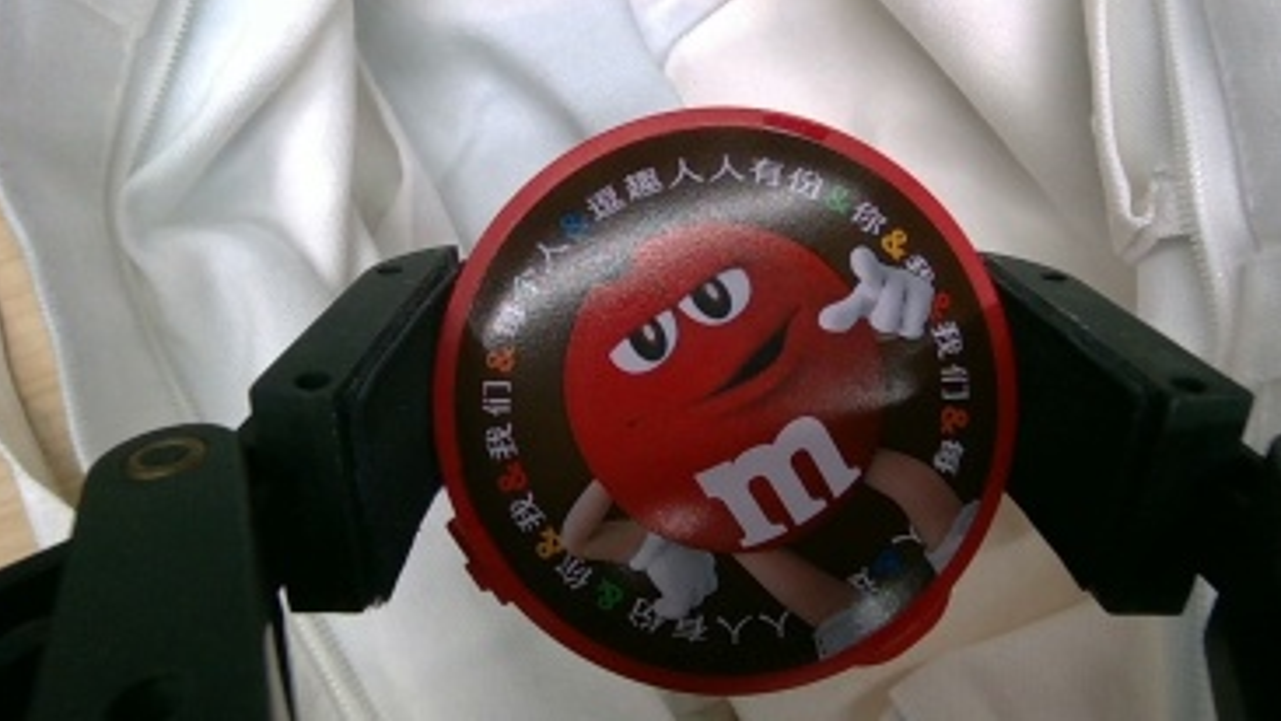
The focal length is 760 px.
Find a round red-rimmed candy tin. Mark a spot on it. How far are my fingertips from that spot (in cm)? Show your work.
Where the fingertips would meet: at (729, 315), depth: about 11.2 cm
Round red-rimmed candy tin: at (726, 390), depth: about 8.0 cm
Ahead = object depth - fingertip depth = 8.0 - 11.2 = -3.2 cm
Right of the fingertips: about -0.3 cm
Down from the fingertips: about 0.7 cm
Total distance = sqrt(ahead^2 + right^2 + down^2) = sqrt((-3.2)^2 + (-0.3)^2 + 0.7^2) = 3.3 cm
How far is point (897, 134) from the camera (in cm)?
20.4
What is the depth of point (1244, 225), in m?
0.133
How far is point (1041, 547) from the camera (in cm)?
19.4
